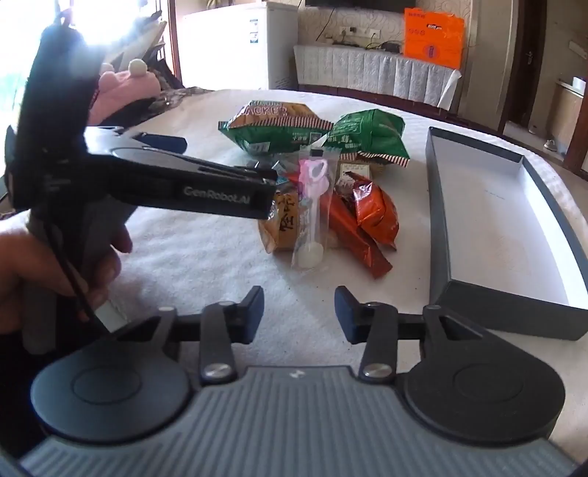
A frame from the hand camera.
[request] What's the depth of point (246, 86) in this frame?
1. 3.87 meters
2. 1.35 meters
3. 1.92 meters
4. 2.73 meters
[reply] 3
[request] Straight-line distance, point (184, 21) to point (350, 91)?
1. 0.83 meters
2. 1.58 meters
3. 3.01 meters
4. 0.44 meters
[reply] 2
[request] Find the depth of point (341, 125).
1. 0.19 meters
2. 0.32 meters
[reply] 2
